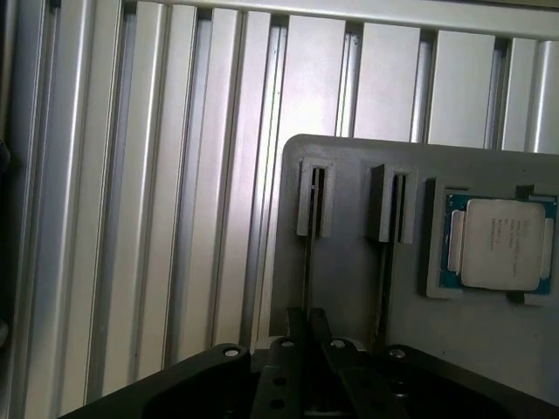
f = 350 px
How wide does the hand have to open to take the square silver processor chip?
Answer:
0.037 metres
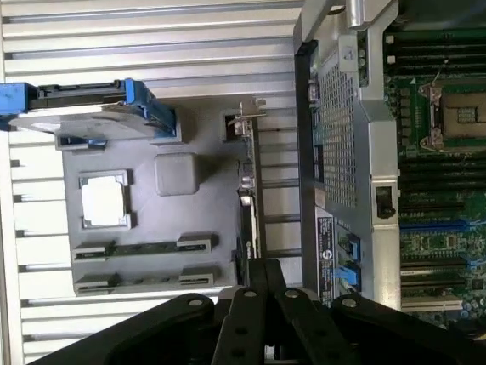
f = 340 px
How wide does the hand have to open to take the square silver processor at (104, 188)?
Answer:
0.047 metres
